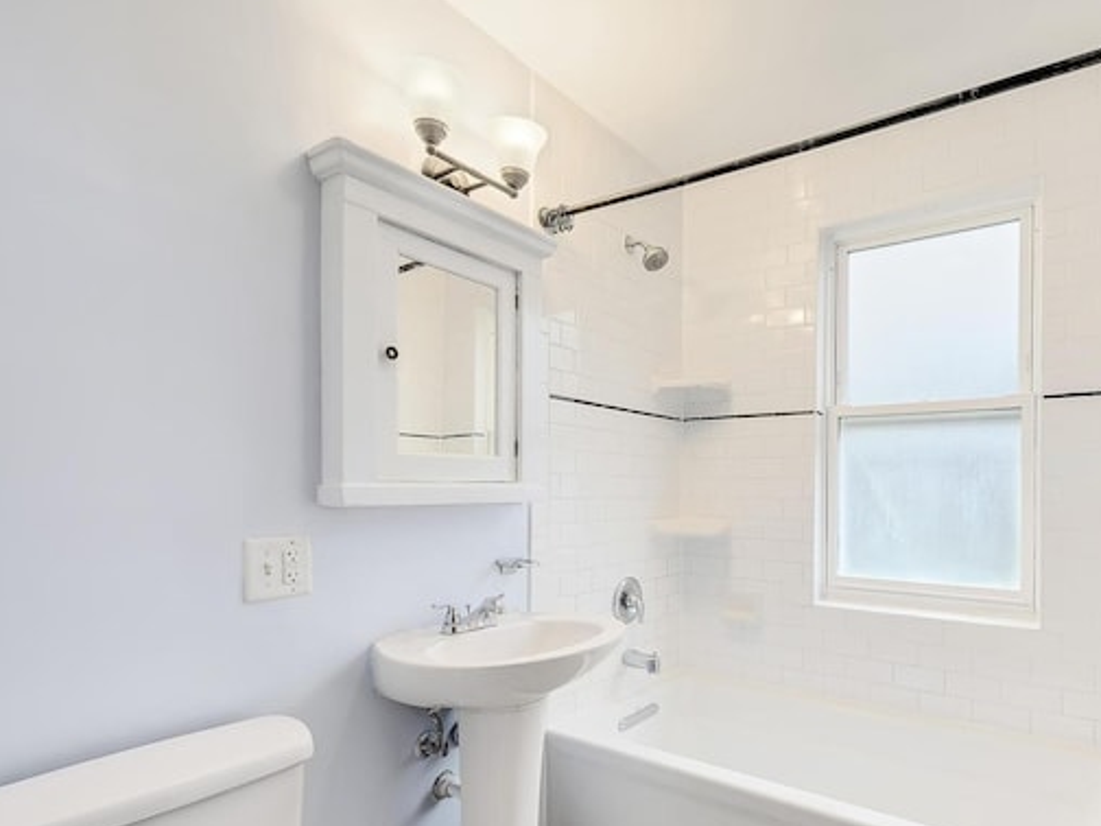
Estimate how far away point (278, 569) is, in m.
1.348
